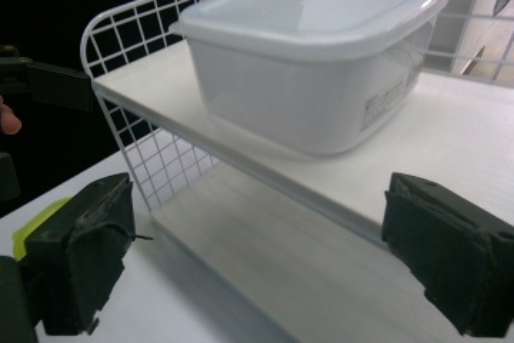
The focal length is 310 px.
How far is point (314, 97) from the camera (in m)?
0.14
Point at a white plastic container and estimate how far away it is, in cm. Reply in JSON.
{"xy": [309, 63], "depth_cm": 12.6}
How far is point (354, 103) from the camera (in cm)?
13.8
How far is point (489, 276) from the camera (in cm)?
6.1
